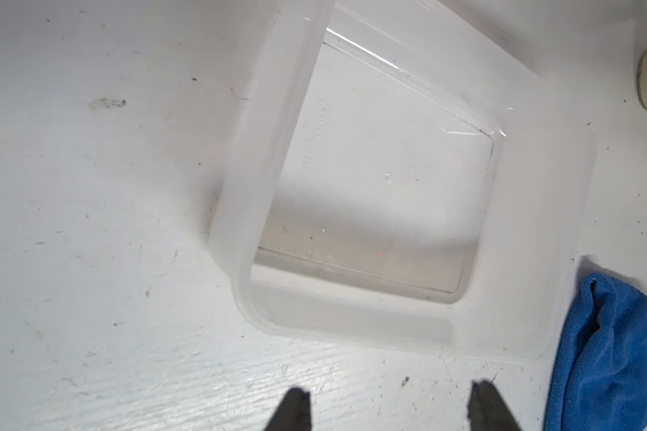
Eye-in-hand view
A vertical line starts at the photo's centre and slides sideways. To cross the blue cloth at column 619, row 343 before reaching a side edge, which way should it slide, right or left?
Right
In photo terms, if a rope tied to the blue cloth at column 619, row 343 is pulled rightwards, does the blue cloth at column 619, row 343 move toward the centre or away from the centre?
Away from the centre
